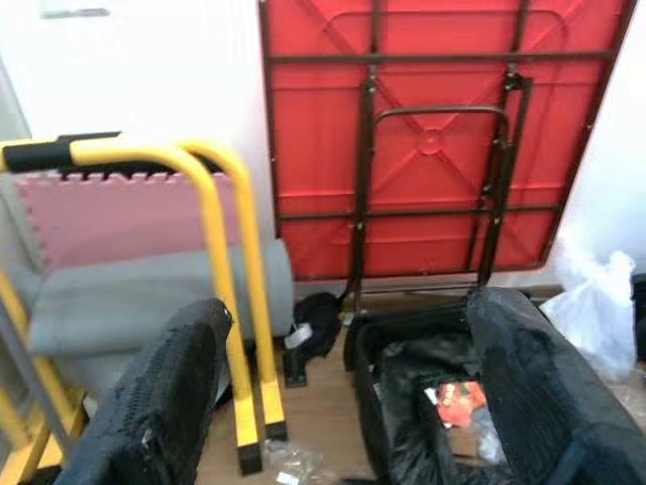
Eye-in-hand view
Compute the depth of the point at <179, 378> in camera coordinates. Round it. 7 cm
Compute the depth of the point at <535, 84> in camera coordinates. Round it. 99 cm
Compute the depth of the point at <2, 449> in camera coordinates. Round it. 91 cm
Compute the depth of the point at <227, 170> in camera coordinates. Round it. 77 cm
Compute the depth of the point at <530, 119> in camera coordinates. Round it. 104 cm
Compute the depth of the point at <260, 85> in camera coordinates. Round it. 98 cm
